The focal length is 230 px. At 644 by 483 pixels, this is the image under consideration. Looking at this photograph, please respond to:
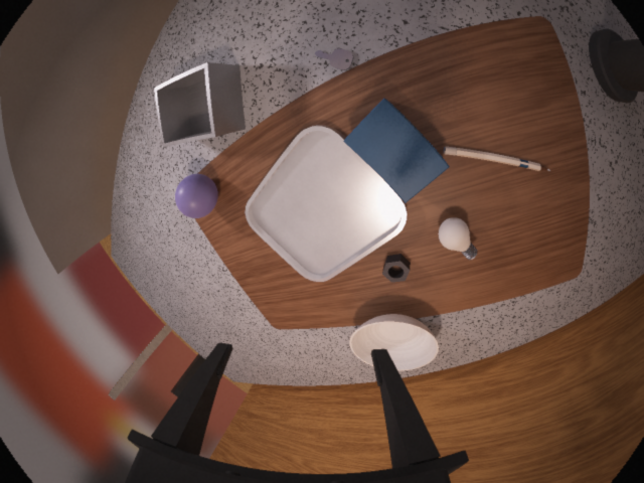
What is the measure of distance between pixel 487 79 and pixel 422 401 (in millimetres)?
630

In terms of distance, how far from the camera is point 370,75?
191mm

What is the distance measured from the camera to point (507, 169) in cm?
18.8

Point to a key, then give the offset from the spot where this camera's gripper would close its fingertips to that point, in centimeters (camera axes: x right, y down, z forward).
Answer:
(337,58), offset (2.8, -24.9, 6.5)

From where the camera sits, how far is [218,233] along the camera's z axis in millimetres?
385

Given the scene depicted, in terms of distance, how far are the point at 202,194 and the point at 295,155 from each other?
0.454 ft

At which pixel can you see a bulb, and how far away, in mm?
[457,237], 216 mm

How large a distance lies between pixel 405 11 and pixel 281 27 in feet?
0.443

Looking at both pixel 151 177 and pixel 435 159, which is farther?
pixel 151 177

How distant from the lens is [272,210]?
12.45 inches

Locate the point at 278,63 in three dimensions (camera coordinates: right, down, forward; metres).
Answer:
(-0.050, -0.201, 0.209)

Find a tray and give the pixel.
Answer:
(324, 205)

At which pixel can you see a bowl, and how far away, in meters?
(396, 339), 0.374 meters

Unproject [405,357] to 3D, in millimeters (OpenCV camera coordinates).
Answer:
(148, 207, 364)

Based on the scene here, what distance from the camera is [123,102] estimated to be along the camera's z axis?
0.347 m

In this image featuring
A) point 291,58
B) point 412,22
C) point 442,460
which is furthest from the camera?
point 291,58

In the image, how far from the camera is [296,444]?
541 millimetres

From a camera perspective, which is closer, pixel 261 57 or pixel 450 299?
pixel 261 57

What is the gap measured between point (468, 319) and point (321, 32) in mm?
434

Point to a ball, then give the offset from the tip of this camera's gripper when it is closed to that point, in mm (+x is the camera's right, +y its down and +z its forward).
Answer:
(196,195), offset (-157, -125, 158)

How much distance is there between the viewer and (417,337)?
35.3cm

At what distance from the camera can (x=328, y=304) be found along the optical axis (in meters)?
0.384

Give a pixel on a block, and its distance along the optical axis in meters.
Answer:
(396, 151), 0.186 meters
